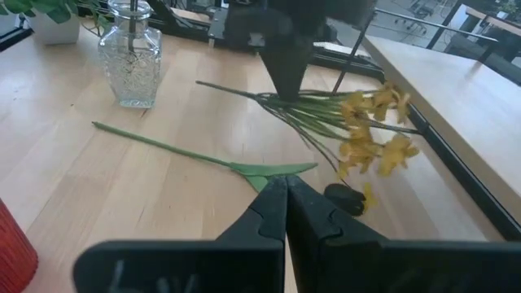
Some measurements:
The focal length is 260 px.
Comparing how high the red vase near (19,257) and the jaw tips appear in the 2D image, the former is lower.
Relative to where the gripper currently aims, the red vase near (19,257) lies 173 mm left and 77 mm down.
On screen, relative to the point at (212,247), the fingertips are higher.
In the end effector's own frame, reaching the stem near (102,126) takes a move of 205 mm left, 36 mm down and 213 mm forward.
